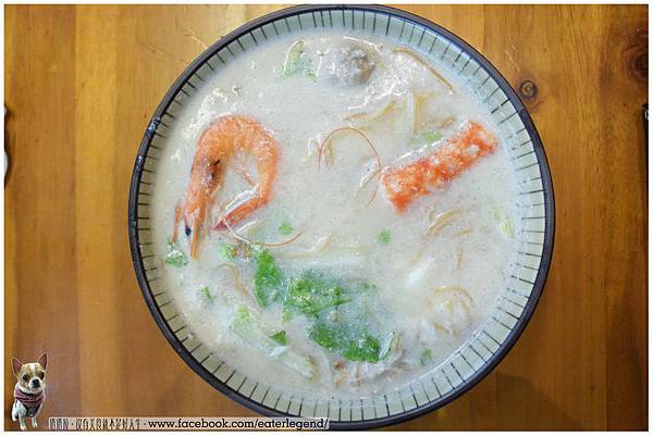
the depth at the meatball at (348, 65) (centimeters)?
Maybe 35.6 centimeters.
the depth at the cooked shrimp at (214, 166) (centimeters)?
Maybe 35.9 centimeters.
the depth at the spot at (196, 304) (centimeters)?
Maybe 36.3 centimeters.
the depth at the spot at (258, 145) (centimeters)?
Maybe 35.8 centimeters.
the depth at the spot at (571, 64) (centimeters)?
Maybe 38.5 centimeters.
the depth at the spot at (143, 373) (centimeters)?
Maybe 38.7 centimeters.
